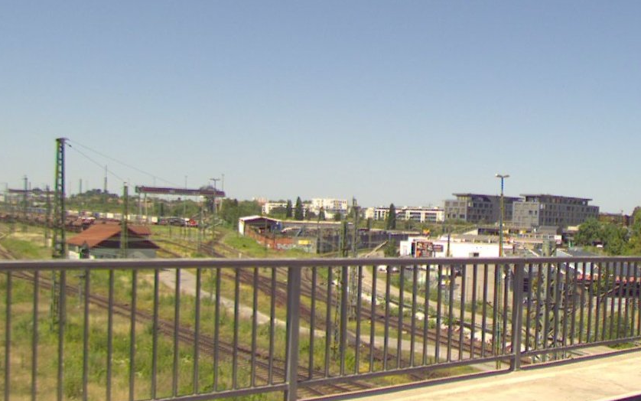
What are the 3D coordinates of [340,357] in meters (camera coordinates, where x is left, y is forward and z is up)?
(-1.38, 50.01, -9.99)

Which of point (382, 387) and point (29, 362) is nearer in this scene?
point (382, 387)

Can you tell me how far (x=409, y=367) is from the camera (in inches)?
1955

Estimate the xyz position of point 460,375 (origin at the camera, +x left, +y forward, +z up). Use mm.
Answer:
(-8883, 46898, -10605)

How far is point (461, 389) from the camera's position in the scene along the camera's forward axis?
43939 mm

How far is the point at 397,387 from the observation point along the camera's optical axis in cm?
4412

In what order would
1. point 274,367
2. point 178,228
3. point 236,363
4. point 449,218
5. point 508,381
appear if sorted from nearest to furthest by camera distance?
point 508,381
point 236,363
point 274,367
point 178,228
point 449,218

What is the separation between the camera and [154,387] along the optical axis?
3898 centimetres

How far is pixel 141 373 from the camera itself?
1722 inches

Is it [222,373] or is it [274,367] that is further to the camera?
[274,367]

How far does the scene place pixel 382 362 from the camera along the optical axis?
162 ft

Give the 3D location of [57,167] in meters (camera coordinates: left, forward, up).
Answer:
(18.66, 57.60, 2.21)

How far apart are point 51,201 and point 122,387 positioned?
20509mm

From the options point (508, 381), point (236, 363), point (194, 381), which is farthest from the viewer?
point (236, 363)

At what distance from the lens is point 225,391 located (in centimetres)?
3826

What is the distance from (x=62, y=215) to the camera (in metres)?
57.6

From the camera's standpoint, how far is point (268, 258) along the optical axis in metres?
5.11

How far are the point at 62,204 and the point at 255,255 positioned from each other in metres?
55.5

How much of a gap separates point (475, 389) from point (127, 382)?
1947 cm

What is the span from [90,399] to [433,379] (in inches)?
791

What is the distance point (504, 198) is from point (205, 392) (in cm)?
2096

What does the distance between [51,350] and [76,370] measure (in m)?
7.36

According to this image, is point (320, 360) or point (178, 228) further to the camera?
point (178, 228)
